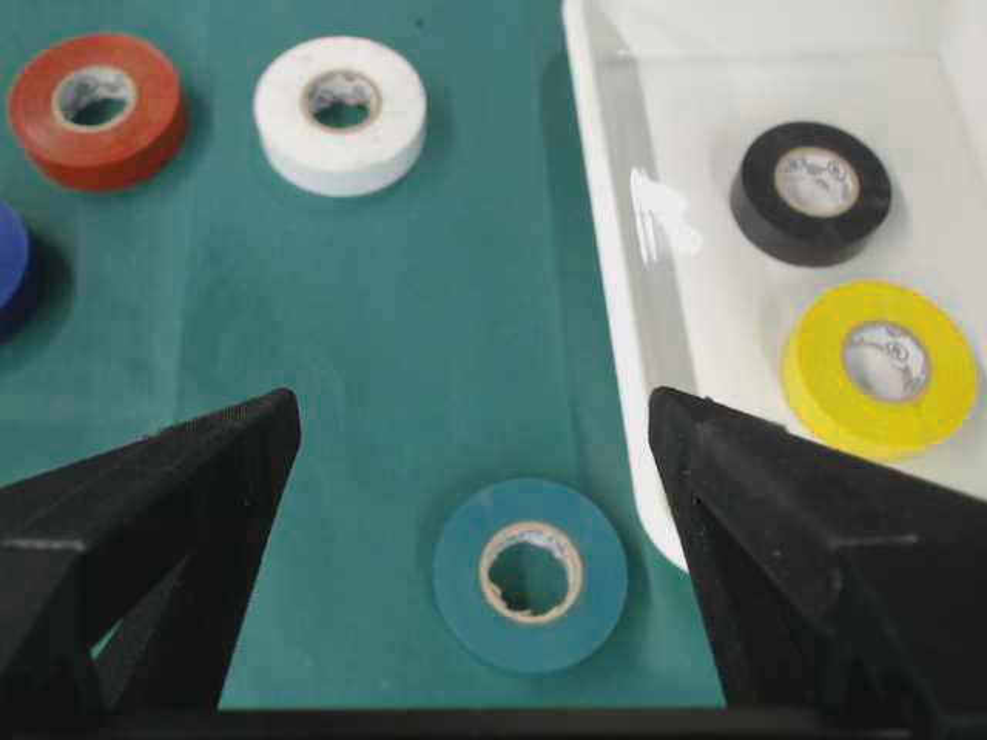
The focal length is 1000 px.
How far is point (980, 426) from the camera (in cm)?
41.3
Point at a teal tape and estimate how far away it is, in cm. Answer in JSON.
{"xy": [463, 594], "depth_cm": 35.7}
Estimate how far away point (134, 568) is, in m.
0.103
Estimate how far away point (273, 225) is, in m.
0.435
